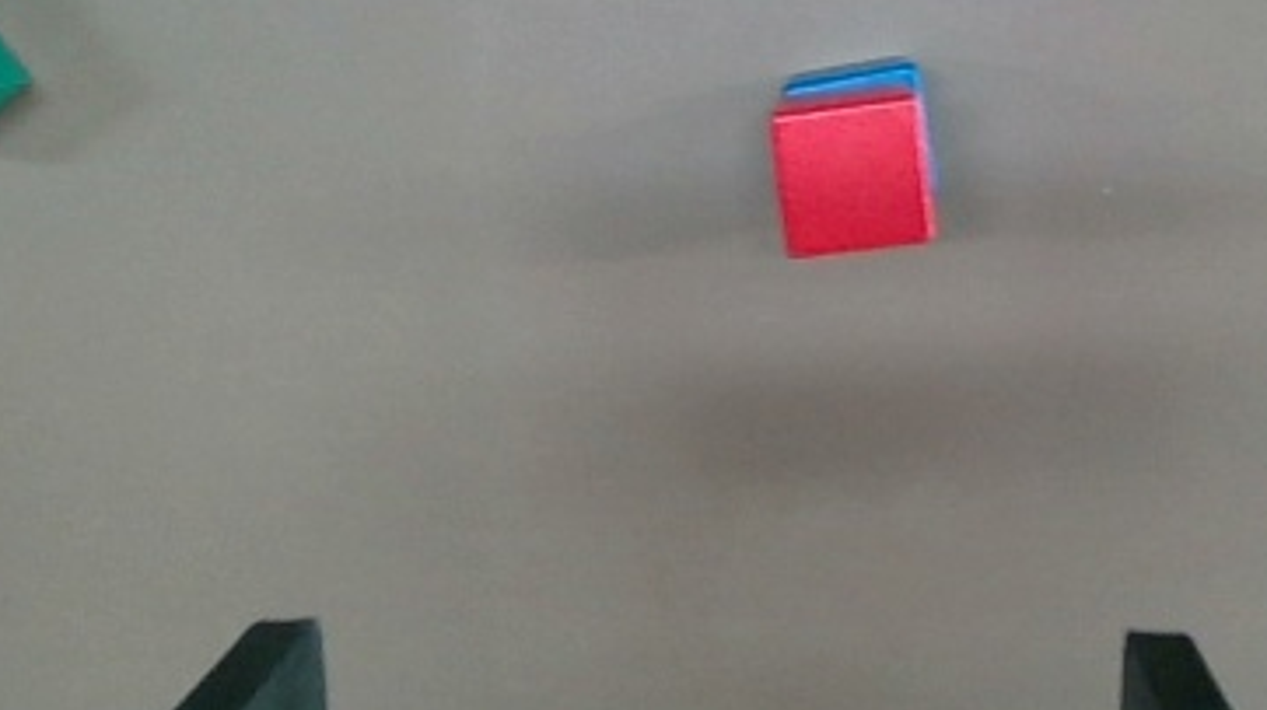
Estimate how far from the lens the red block is. Give it in meters.
=> 0.445 metres.
Planning a pinch grasp: is the red block narrower than the 0.077 metres finger gap? True or false?
=> True.
